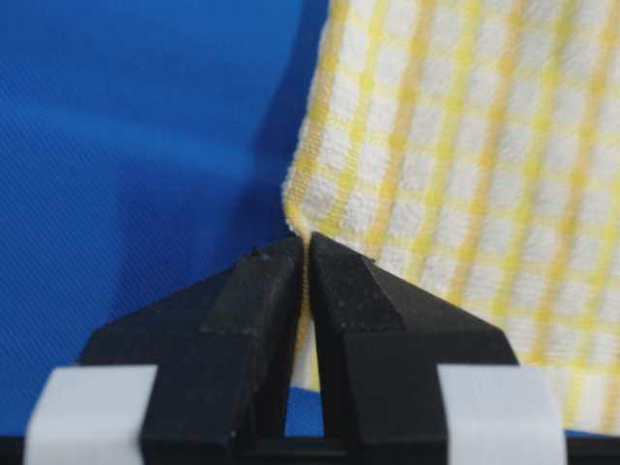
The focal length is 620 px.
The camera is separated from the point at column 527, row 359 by 0.185 meters.
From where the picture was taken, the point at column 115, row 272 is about 0.168 meters away.
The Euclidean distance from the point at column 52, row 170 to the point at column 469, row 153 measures 0.117 meters.
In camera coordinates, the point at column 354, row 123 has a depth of 0.177 meters.
